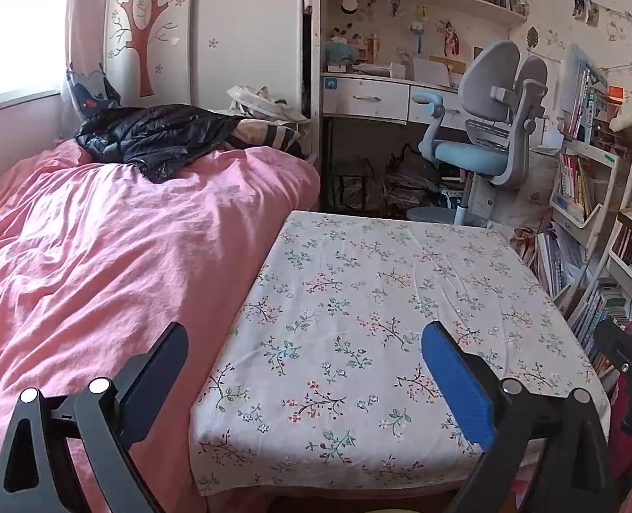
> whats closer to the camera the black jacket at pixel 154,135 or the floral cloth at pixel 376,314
the floral cloth
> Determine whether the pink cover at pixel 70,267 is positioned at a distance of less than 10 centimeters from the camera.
nope
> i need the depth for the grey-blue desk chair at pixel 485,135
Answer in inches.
~32.3 inches
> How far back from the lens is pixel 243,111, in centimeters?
~112.7 centimeters
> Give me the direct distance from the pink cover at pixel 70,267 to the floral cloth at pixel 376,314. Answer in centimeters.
~45.1 centimeters
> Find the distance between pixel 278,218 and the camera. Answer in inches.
~23.4 inches
